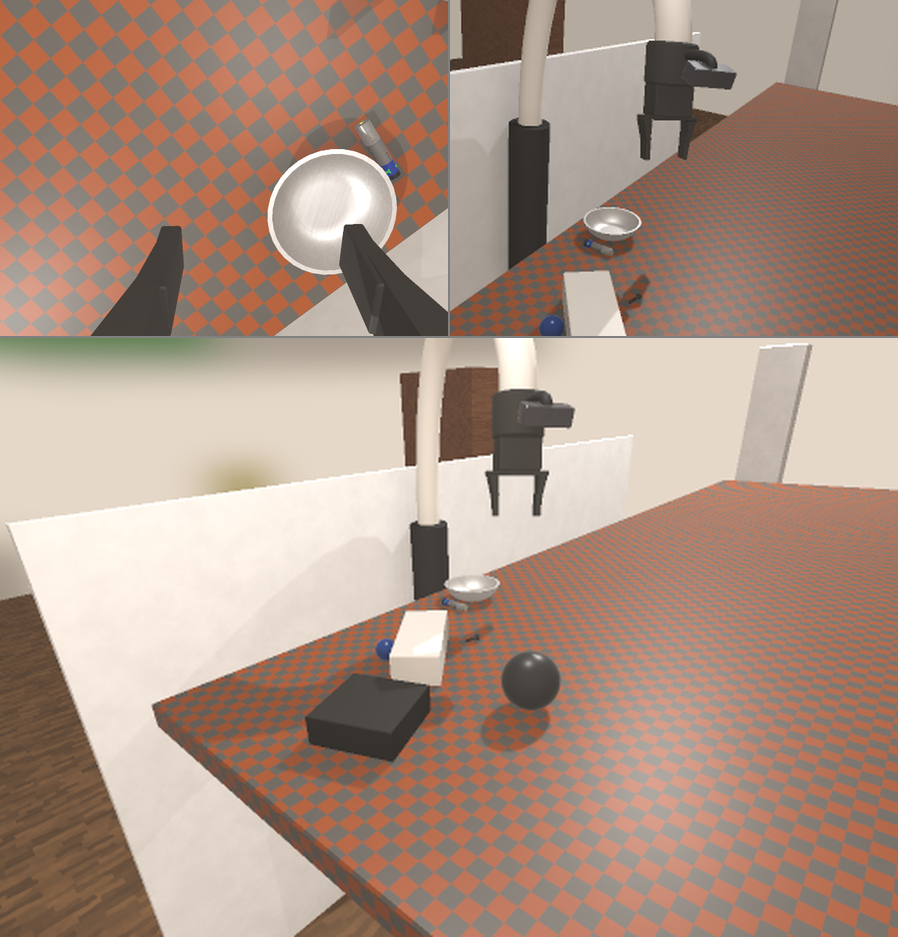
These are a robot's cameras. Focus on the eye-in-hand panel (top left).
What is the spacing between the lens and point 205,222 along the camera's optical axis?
0.26 metres

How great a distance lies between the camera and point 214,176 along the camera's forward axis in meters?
0.25

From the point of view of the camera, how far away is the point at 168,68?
234mm

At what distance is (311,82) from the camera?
0.782ft

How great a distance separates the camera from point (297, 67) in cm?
23.6

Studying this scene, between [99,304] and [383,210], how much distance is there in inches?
8.14

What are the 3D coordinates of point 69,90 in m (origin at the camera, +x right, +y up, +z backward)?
(-0.097, 0.048, -0.235)

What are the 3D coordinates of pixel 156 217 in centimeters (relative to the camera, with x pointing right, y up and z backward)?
(-4.6, -3.4, -25.4)

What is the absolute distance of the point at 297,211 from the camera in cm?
25.2

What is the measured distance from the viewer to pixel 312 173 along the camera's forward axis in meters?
0.25

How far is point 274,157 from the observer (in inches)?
9.76

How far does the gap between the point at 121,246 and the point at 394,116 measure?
20.6 cm

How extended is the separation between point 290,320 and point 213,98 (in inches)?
6.76

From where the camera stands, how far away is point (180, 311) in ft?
0.88

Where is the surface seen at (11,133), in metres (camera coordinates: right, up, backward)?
(-0.134, 0.022, -0.239)
